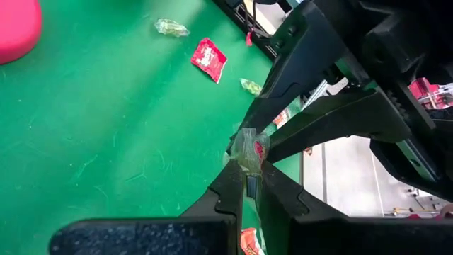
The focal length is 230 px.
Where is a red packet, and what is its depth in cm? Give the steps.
Location: (208, 59)
Opposite edges: (196, 48), (222, 68)
Size in pixels = sqrt((222 - 196)^2 + (68 - 48)^2) = 33 px
Actual size ≈ 6.9 cm
Distance from the camera = focal length * actual size / size in pixels = 230 * 6.9 / 33 = 48.1 cm
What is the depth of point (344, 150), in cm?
312.8
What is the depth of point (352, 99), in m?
0.111
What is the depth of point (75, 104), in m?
0.283
